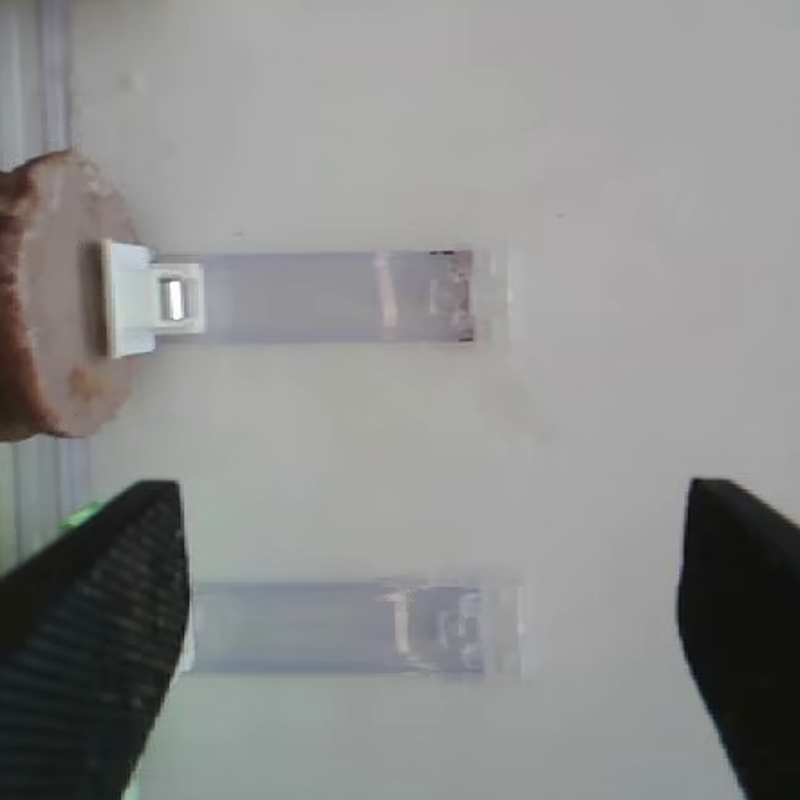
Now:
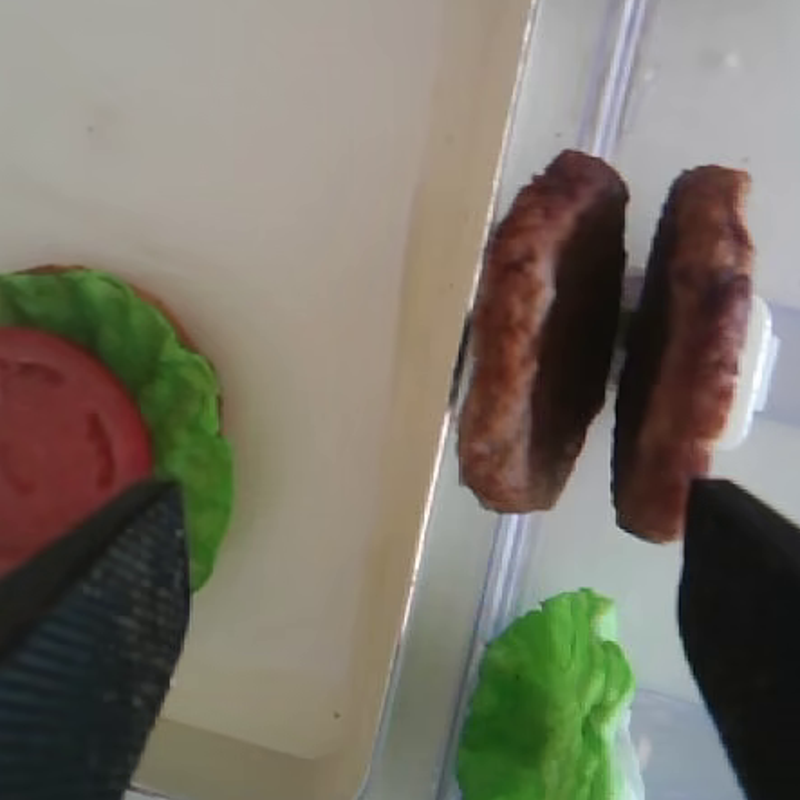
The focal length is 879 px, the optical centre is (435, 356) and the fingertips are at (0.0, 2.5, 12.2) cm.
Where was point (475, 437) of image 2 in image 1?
out of view
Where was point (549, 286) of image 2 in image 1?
out of view
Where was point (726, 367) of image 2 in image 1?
[3, 280]
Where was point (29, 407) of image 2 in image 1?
out of view
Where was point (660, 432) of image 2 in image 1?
out of view
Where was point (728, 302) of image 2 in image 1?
out of view
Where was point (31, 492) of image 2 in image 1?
out of view
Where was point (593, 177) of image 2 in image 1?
out of view
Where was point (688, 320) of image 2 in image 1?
out of view
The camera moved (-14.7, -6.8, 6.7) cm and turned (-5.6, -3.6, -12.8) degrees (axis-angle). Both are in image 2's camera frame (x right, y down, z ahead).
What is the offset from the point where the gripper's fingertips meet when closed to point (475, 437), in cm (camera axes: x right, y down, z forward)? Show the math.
Match in image 1: out of view, so can't triangulate
Depth by eye ≈ 19.0 cm
Right of the camera = (x - centre x) · depth / focal length = (475 - 435) · 19.0 / 879 = 0.9 cm
Down from the camera = (y - centre y) · depth / focal length = (437 - 356) · 19.0 / 879 = 1.8 cm
Offset = (right, down, depth) - fingertips = (0.9, 1.8, 19.0) - (0.0, 2.5, 12.2) = (0.9, -0.7, 6.8) cm
Would the fingertips close on that exact spot? no
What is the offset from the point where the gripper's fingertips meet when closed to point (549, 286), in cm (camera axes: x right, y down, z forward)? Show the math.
Match in image 1: out of view, so can't triangulate
Depth by eye ≈ 18.1 cm
Right of the camera = (x - centre x) · depth / focal length = (549 - 435) · 18.1 / 879 = 2.3 cm
Down from the camera = (y - centre y) · depth / focal length = (286 - 356) · 18.1 / 879 = -1.4 cm
Offset = (right, down, depth) - fingertips = (2.3, -1.4, 18.1) - (0.0, 2.5, 12.2) = (2.3, -3.9, 5.9) cm
Would the fingertips close on that exact spot? no
